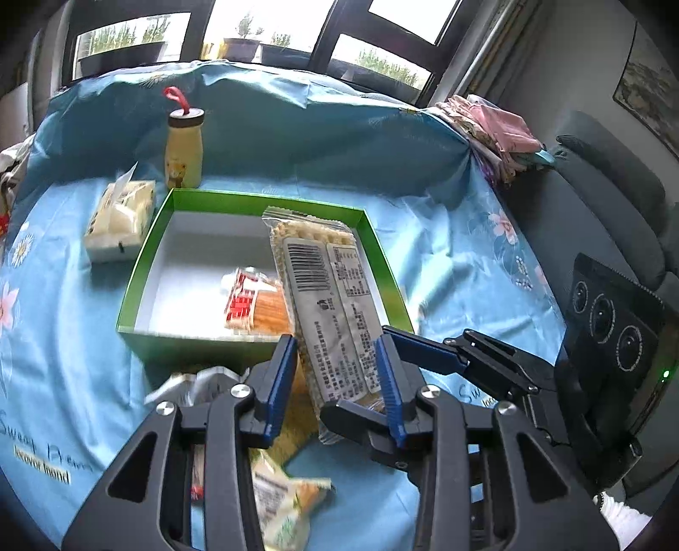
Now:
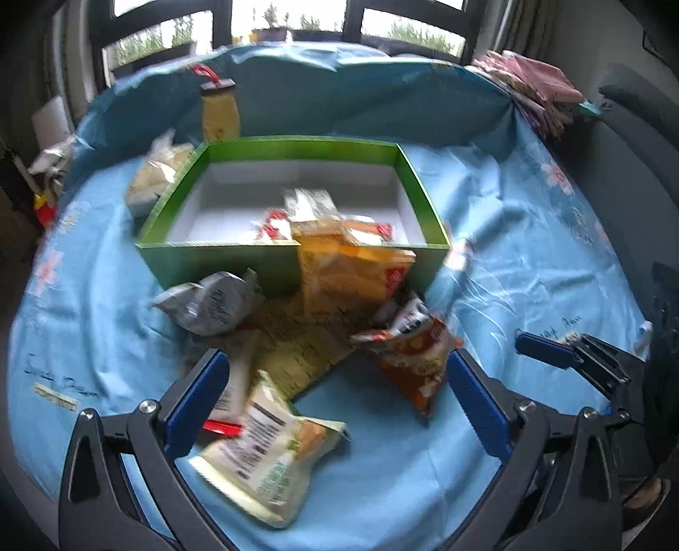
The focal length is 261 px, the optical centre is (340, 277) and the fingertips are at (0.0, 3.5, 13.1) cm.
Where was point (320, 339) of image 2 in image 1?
[301, 411]
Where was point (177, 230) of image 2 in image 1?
[145, 295]
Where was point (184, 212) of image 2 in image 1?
[150, 273]
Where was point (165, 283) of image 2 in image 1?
[142, 358]
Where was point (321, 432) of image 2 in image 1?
[315, 491]
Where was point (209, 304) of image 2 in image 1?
[205, 395]
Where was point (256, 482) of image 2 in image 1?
[271, 536]
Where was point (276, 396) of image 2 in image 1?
[274, 466]
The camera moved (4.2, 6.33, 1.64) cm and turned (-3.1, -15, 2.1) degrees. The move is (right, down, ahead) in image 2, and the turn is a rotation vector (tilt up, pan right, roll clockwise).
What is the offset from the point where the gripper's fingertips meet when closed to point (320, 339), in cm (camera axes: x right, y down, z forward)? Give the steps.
Match in image 1: (301, 411)
Lens distortion: too large to triangulate
Depth ≈ 21.2 cm
Right of the camera = (x - centre x) × depth / focal length = (320 - 340) × 21.2 / 261 = -1.6 cm
Down from the camera = (y - centre y) × depth / focal length = (339 - 277) × 21.2 / 261 = 5.0 cm
Offset = (right, down, depth) - fingertips = (-1.6, 5.0, 21.2) - (0.0, 3.5, 13.1) = (-1.6, 1.5, 8.1) cm
Is that point where the fingertips would close? no
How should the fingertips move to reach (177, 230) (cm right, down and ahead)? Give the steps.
Match in image 1: (145, 295)
Lens distortion: too large to triangulate
Depth ≈ 24.5 cm
Right of the camera ≈ -18.2 cm
Down from the camera ≈ -5.3 cm
Offset = (right, down, depth) - fingertips = (-18.2, -5.3, 24.5) - (0.0, 3.5, 13.1) = (-18.2, -8.8, 11.4) cm
Is that point where the fingertips would close? no
